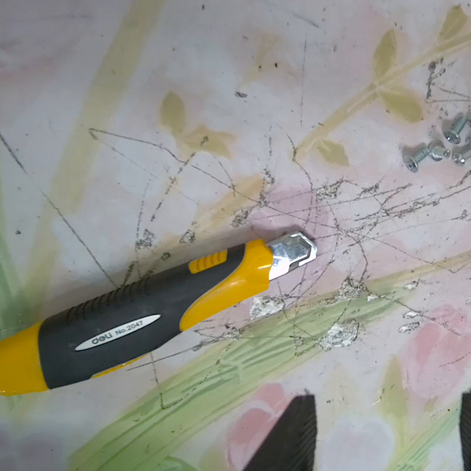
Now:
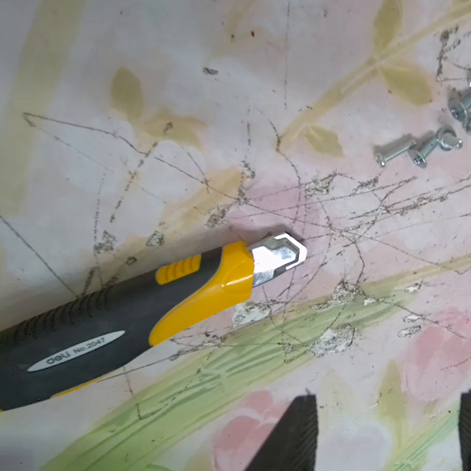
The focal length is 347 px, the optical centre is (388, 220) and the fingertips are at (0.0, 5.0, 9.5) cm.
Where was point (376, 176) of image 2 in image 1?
[377, 183]
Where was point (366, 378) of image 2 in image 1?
[369, 373]
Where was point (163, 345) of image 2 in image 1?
[189, 334]
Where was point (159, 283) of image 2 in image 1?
[191, 272]
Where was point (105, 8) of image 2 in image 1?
[161, 46]
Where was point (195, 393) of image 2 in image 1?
[213, 384]
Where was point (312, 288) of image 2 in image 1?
[321, 283]
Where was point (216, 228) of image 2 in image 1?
[239, 227]
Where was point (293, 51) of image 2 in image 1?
[308, 78]
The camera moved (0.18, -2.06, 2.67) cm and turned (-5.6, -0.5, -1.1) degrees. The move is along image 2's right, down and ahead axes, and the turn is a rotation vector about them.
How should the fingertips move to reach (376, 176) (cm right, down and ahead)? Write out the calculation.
Match in image 1: (377, 183)
Lens distortion: small
With the camera's turn undone = (377, 183) rotated by (5.6, 0.5, 1.1) degrees = (381, 148)
Shift in y = 148 - 176 = -28 px
Pixels from centre = 148 - 220 = -72 px
Depth = (focal length * move down - pixels from centre * move ahead) / shift = (347 * (-2.06) - (-72) * 2.67) / (-28) = (-714.82 - (-192.24)) / (-28) = -522.58 / (-28) = 18.7 cm
Right of the camera ~ -0.7 cm
Down from the camera ~ -2.2 cm
Offset = (right, down, depth) - fingertips = (-0.7, -2.2, 18.7) - (0.0, 5.0, 9.5) = (-0.7, -7.2, 9.2) cm
Between the fingers? no
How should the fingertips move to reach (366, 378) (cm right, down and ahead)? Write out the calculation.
Match in image 1: (369, 373)
Lens distortion: small
With the camera's turn undone = (369, 373) rotated by (5.6, 0.5, 1.1) degrees = (370, 334)
Shift in y = 334 - 378 = -44 px
Pixels from centre = 334 - 220 = 114 px
Depth = (focal length * move down - pixels from centre * move ahead) / shift = (347 * (-2.06) - 114 * 2.67) / (-44) = (-714.82 - 304.38) / (-44) = -1019.2 / (-44) = 23.2 cm
Right of the camera ~ -1.5 cm
Down from the camera ~ 9.9 cm
Offset = (right, down, depth) - fingertips = (-1.5, 9.9, 23.2) - (0.0, 5.0, 9.5) = (-1.5, 4.9, 13.7) cm
Between the fingers? no
